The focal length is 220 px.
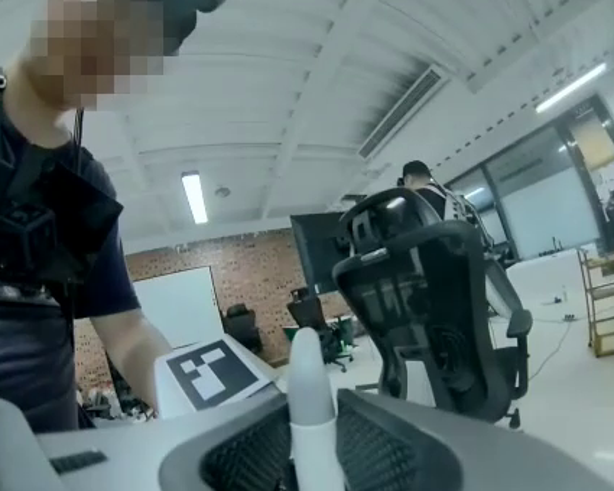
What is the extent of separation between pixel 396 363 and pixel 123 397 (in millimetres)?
4644

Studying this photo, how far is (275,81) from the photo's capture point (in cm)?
181.7

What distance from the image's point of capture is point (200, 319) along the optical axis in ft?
7.674

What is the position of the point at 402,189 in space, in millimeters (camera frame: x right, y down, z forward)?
(258, -157, 568)

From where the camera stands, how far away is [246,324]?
10.036 ft

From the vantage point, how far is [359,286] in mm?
748

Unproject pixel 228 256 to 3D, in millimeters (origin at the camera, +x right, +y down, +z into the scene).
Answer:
(-1365, 169, 3712)

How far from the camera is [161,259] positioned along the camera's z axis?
3.300 m

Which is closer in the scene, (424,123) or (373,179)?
(424,123)

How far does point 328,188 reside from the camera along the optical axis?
13.217 feet

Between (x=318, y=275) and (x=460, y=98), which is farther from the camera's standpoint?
(x=460, y=98)

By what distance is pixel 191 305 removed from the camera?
2362mm

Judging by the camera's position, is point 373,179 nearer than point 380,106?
No

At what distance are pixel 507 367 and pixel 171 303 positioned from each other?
9.726 ft

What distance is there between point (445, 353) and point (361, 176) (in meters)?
3.255

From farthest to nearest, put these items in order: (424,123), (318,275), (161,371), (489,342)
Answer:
(424,123) > (318,275) > (489,342) > (161,371)

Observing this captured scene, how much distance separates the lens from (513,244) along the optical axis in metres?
3.203

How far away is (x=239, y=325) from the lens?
119.39 inches

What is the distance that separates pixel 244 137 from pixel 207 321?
217.4 centimetres

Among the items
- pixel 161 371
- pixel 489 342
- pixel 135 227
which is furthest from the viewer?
pixel 135 227

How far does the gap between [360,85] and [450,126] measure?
181.7 centimetres

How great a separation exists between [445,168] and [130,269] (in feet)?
20.216

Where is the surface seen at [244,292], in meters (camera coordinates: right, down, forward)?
(-1.064, 0.781, 3.573)
